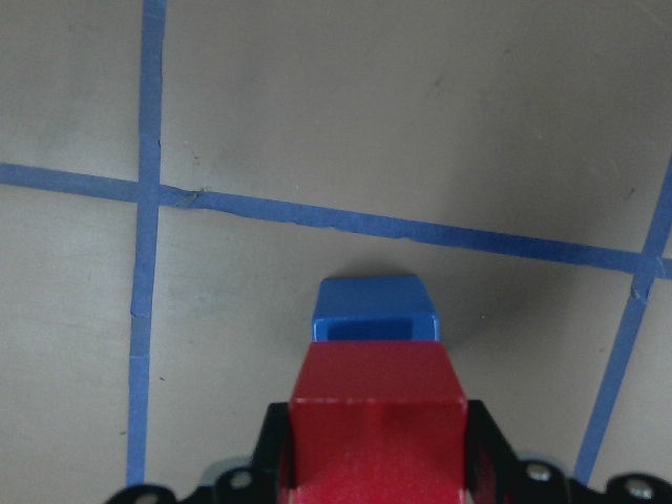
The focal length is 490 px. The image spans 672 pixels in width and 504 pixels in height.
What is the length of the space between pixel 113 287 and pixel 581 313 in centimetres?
23.0

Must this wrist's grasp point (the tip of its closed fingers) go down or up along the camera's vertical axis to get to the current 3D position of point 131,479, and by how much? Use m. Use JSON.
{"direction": "down", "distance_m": 0.068}

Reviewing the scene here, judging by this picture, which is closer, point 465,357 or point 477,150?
point 477,150

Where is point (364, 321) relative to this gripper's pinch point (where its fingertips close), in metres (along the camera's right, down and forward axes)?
(-0.002, -0.032, 0.029)

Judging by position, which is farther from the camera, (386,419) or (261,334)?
(261,334)

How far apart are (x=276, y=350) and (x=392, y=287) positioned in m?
0.070

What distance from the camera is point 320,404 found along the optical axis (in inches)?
5.26

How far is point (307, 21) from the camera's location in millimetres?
207

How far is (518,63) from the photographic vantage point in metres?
0.209

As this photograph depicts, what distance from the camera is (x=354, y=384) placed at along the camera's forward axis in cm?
14.3

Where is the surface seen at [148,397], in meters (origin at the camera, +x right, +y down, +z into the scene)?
(-0.102, 0.078, 0.254)

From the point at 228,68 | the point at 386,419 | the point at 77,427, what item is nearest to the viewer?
the point at 386,419

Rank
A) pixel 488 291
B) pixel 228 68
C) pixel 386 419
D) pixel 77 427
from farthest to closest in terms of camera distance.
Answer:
pixel 77 427, pixel 488 291, pixel 228 68, pixel 386 419

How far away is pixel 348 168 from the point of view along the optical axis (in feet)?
0.728

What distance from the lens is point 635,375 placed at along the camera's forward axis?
0.802ft

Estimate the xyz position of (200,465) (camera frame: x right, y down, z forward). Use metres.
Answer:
(-0.078, 0.118, 0.264)

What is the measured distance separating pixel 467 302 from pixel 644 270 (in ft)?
0.277

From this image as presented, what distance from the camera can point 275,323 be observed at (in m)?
0.242

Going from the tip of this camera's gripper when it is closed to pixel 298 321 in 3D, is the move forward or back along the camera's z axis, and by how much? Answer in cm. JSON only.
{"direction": "forward", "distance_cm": 8.2}

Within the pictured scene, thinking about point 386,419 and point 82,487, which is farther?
point 82,487

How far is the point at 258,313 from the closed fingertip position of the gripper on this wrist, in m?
0.100

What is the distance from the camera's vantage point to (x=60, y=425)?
0.260 meters

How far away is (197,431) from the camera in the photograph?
0.848 feet

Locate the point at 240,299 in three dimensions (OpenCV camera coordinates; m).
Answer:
(-0.050, 0.025, 0.239)

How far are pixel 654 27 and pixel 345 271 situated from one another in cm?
17.0

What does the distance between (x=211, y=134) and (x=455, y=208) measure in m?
0.116

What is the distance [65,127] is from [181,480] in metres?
0.192
